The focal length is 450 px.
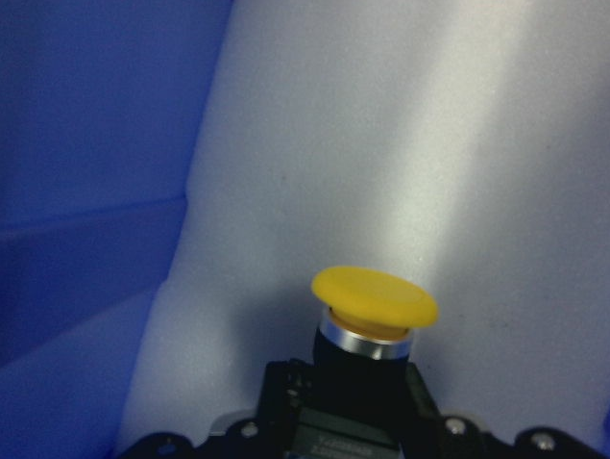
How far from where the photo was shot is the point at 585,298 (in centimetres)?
15.9

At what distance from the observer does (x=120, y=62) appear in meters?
0.105

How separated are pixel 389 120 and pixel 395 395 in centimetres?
9.3

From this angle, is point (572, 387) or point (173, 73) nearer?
point (173, 73)

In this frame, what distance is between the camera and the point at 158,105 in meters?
0.128

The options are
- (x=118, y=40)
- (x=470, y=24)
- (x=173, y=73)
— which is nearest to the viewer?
(x=118, y=40)

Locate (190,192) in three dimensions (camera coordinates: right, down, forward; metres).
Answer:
(-0.043, -0.014, 0.168)

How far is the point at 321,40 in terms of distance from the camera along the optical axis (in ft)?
0.519

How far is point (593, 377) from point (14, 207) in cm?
18.8

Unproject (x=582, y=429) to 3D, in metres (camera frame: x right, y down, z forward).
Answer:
(0.103, 0.074, 0.164)

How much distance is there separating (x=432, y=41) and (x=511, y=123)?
0.130 ft

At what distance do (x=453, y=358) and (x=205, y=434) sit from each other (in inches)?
4.00

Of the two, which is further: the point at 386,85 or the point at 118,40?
the point at 386,85

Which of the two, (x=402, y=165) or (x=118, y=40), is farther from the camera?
(x=402, y=165)

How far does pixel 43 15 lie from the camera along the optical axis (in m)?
0.079

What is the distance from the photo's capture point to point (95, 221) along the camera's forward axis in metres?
0.112

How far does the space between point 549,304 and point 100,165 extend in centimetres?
15.4

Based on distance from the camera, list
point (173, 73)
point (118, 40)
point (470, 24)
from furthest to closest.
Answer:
point (470, 24) > point (173, 73) > point (118, 40)

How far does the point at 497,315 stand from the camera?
16.3 centimetres

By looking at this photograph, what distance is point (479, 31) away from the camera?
0.504 feet

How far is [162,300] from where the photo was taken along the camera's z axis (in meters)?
0.174

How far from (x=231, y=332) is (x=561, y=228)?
12.7cm

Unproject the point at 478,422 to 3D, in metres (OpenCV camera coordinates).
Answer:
(0.064, 0.072, 0.165)
